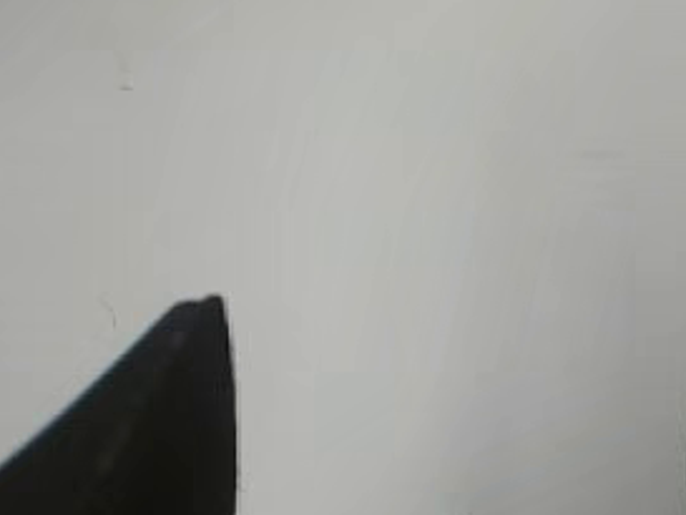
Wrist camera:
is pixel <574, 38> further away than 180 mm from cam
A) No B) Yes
B)
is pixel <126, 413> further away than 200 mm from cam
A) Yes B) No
B)
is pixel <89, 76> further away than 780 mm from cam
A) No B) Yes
A)
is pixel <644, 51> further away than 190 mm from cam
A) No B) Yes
B)
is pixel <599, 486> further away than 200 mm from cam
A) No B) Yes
B)
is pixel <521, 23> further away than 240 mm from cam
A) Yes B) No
A)
